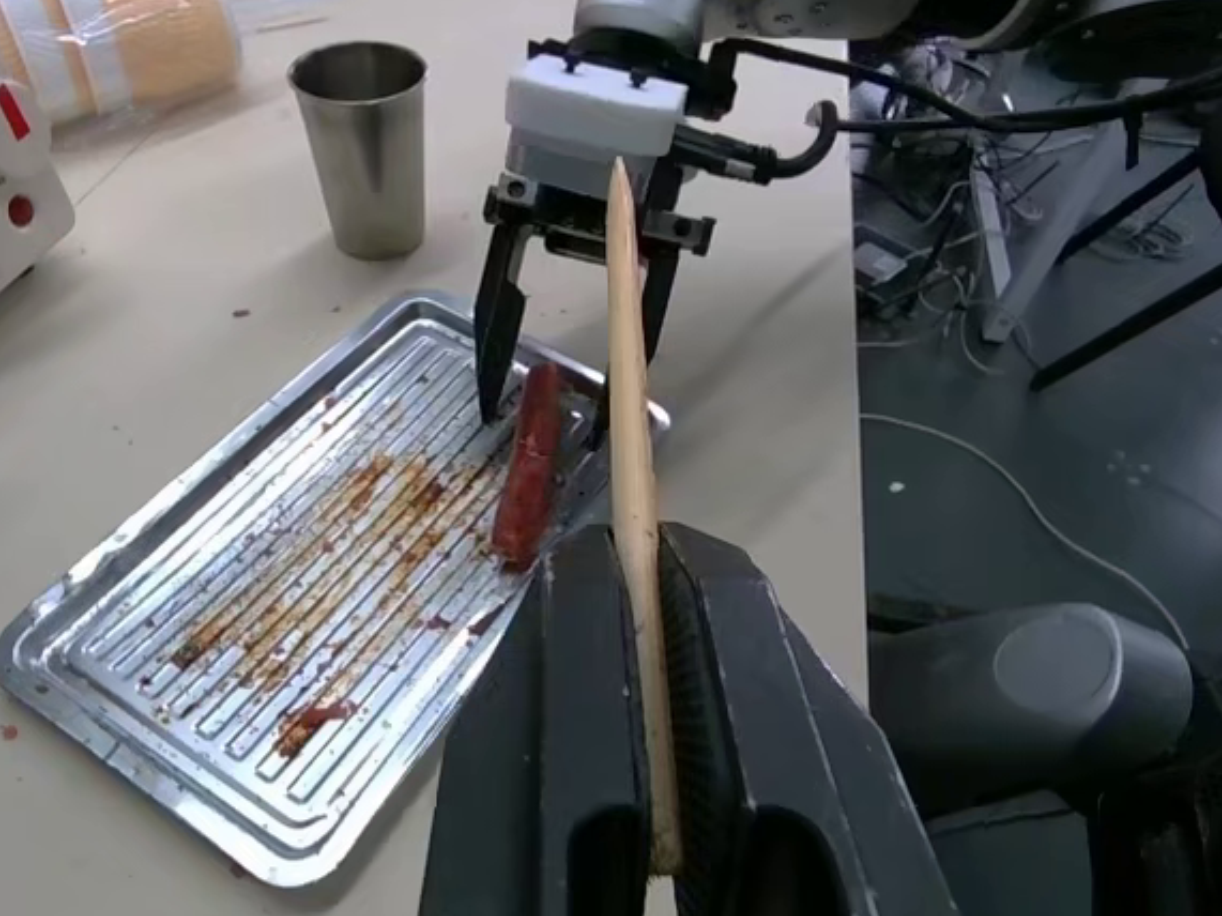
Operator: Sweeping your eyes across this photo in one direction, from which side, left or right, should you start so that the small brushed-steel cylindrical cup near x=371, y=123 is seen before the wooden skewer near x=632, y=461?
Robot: left
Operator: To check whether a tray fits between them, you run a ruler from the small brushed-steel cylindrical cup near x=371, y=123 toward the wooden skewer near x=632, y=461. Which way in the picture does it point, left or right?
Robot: right
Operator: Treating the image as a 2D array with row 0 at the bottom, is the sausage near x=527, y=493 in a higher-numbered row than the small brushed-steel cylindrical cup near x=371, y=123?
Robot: no
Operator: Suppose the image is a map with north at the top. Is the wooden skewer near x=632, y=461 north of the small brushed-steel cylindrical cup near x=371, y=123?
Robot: no
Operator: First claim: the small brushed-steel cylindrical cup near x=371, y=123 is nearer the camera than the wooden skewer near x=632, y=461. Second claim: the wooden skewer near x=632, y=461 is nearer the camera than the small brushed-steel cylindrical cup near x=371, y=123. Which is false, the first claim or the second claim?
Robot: the first claim
